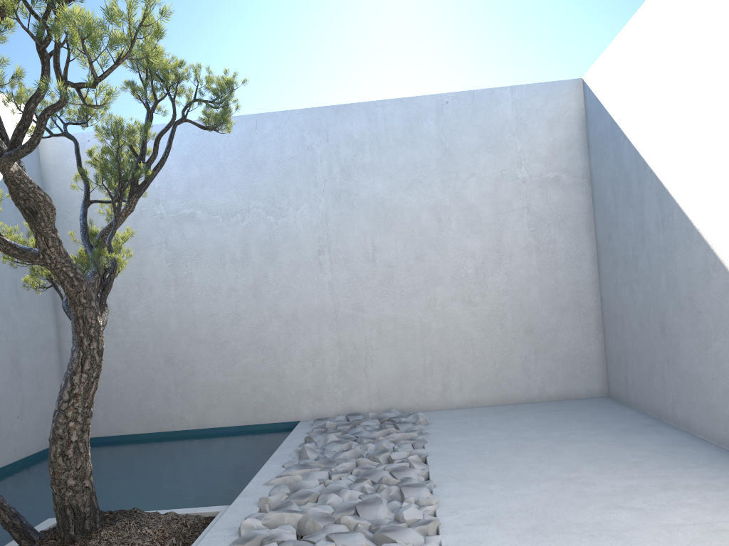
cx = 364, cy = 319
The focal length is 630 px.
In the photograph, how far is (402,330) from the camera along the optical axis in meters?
5.55

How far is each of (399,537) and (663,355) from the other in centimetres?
260

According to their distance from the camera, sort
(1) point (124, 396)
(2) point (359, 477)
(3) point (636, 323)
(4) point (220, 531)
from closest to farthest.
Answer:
1. (4) point (220, 531)
2. (2) point (359, 477)
3. (3) point (636, 323)
4. (1) point (124, 396)

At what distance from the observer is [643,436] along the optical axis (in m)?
3.96

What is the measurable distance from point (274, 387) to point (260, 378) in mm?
147

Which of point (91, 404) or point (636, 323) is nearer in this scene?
point (91, 404)

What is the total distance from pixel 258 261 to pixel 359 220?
97 cm

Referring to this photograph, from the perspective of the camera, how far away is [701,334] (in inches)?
144

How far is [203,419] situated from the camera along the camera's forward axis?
5.67 metres

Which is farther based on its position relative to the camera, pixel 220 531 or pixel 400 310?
pixel 400 310

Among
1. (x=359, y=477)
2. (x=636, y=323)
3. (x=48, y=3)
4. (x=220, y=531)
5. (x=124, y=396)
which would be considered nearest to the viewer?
(x=48, y=3)

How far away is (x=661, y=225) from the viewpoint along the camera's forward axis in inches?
161

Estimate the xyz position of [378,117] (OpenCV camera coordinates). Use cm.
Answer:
(12, -176, 551)

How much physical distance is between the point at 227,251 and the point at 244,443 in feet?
5.64

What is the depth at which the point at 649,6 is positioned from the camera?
13.0 feet

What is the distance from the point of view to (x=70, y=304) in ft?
9.05

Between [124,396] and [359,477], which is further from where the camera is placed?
[124,396]

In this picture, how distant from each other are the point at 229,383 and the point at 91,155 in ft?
9.43

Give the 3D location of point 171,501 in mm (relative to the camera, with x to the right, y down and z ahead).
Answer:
(-1114, 1056, 3630)

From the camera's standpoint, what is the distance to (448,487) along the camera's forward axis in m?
3.26

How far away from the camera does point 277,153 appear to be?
18.3 feet

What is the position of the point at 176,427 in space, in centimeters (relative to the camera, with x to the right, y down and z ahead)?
(-169, 99, 568)

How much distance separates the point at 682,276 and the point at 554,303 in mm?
1647
